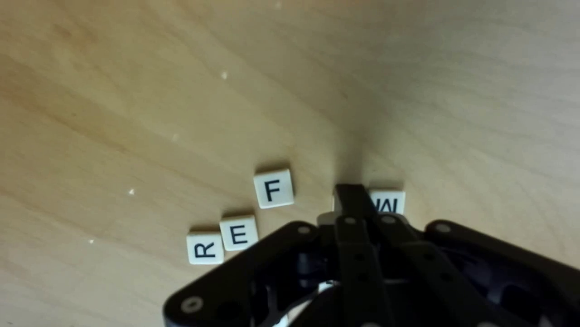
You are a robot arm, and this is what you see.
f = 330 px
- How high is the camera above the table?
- The camera is at 16.3 centimeters.
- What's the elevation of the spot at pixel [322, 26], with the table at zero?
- It's 0.0 centimeters up.
